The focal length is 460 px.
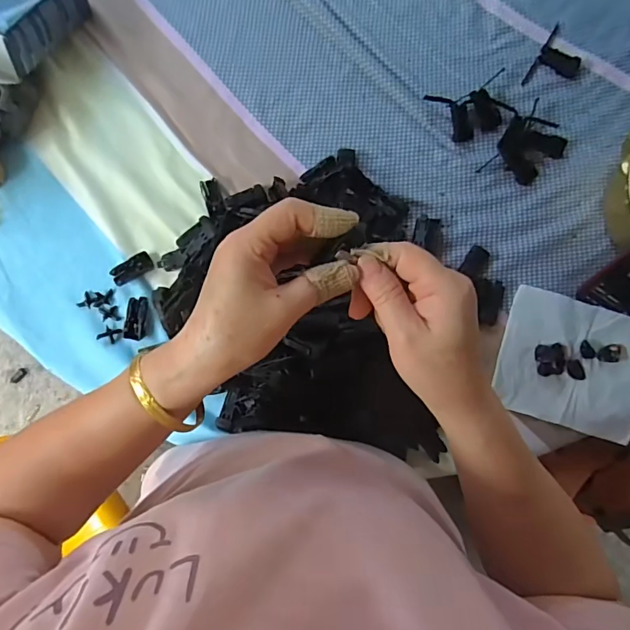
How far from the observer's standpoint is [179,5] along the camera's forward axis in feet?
1.841

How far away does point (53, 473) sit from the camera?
0.278 meters

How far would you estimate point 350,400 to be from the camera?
0.444m

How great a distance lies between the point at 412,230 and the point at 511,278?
0.124 m

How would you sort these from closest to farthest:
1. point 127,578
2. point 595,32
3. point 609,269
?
1. point 127,578
2. point 609,269
3. point 595,32

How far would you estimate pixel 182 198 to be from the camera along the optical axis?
0.534 metres

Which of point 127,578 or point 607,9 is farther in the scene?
point 607,9

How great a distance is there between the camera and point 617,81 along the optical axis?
0.551 meters

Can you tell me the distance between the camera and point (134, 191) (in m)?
0.537

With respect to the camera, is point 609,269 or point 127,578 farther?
point 609,269

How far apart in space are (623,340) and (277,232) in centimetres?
44.5

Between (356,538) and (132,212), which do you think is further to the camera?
(132,212)

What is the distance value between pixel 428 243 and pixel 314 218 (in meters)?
0.286

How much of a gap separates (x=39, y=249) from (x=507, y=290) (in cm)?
54.0

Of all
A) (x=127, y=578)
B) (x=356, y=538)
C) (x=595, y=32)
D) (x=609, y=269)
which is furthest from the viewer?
(x=595, y=32)

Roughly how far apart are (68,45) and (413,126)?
0.424 metres

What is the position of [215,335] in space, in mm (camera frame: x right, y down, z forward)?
(-53, 11, 247)

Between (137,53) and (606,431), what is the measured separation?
0.690 metres

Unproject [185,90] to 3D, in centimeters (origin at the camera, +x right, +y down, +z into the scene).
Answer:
(-15.2, -26.5, 54.8)

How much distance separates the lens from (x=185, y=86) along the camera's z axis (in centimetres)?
54.7

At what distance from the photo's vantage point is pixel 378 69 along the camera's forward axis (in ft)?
1.812

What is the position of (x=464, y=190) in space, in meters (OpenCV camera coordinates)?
(0.173, -0.144, 0.535)

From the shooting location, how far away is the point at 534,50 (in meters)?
0.551
